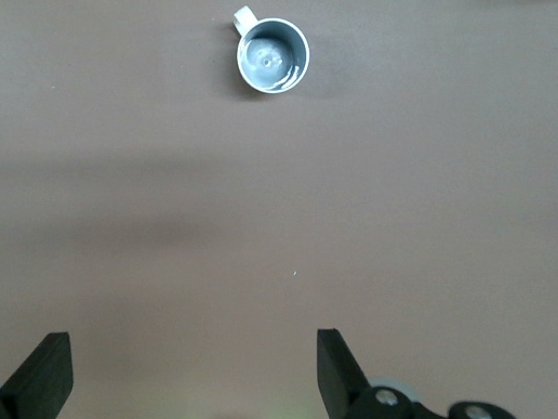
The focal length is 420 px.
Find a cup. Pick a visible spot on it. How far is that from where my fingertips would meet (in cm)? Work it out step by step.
Where the fingertips would meet: pixel (195, 337), depth ≈ 16.4 cm
Cup: pixel (271, 48), depth ≈ 55.6 cm
Forward = object depth - fingertip depth = 55.6 - 16.4 = 39.2 cm
Right of the fingertips ≈ 7.5 cm
Down from the fingertips ≈ -24.1 cm
Distance = sqrt(forward^2 + right^2 + down^2) = sqrt(39.2^2 + 7.5^2 + (-24.1)^2) = 46.6 cm
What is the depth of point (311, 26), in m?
0.559
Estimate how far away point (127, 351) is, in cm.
66.2
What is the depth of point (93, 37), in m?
0.568
